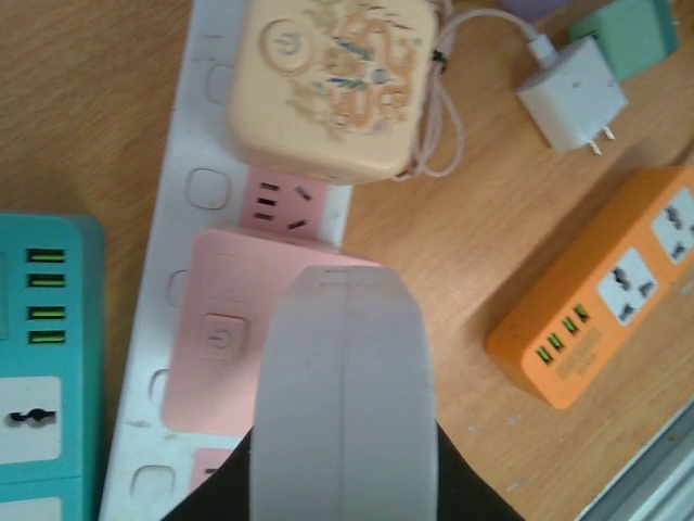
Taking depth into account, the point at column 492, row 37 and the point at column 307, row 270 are twenty-one centimetres apart.
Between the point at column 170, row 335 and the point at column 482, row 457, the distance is twenty centimetres.
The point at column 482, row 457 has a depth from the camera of twenty-six centimetres.
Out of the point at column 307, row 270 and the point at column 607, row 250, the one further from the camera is the point at column 607, row 250.
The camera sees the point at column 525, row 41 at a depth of twenty-four centimetres.
